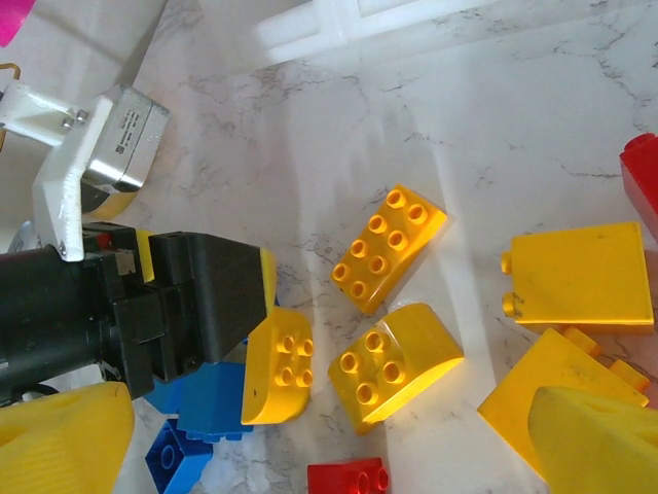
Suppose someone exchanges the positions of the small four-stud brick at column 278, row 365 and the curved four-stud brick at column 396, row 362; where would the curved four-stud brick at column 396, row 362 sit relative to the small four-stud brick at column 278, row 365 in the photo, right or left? left
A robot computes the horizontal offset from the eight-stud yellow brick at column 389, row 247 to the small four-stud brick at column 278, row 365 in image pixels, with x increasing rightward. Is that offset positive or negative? negative
